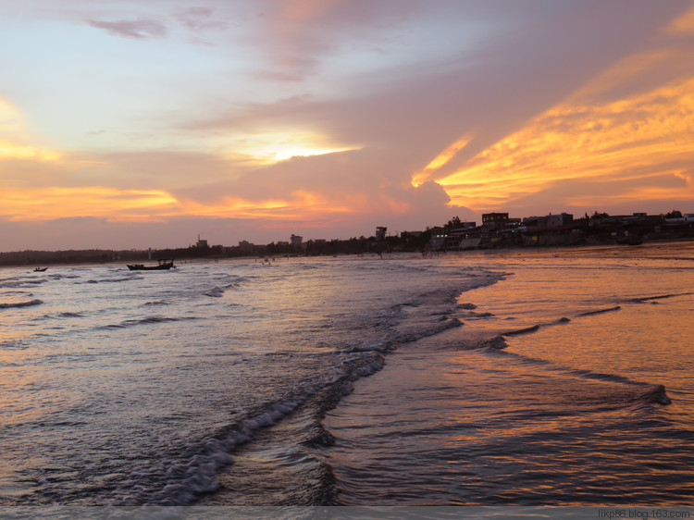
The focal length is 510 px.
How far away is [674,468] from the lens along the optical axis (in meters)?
5.02

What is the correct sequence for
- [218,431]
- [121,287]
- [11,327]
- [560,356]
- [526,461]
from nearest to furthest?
[526,461]
[218,431]
[560,356]
[11,327]
[121,287]

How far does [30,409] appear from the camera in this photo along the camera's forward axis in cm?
798

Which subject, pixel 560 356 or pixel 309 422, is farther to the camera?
pixel 560 356

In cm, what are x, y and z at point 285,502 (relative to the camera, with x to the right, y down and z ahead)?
(-55, 217, 457)

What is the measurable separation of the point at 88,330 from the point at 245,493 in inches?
618

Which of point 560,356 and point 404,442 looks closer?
point 404,442

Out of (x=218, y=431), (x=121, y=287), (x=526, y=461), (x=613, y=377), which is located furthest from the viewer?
(x=121, y=287)

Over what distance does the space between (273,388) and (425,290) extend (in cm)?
2310

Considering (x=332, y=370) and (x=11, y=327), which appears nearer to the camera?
(x=332, y=370)

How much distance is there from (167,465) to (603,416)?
17.9 ft

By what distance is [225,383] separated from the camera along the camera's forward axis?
9297mm

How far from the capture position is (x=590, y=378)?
8695 millimetres

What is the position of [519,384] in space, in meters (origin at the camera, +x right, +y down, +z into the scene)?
(2.92, 2.11, 8.66)

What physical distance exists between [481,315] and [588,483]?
13.8 metres

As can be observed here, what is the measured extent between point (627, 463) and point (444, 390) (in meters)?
3.43

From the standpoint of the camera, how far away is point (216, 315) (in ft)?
71.3

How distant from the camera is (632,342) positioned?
11625mm

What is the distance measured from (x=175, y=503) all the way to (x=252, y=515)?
0.85 meters

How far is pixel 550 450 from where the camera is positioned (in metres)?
5.65

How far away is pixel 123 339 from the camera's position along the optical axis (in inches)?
619

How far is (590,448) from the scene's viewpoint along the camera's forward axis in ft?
18.5

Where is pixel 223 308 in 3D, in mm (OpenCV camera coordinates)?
(-5915, 2326, 24469)
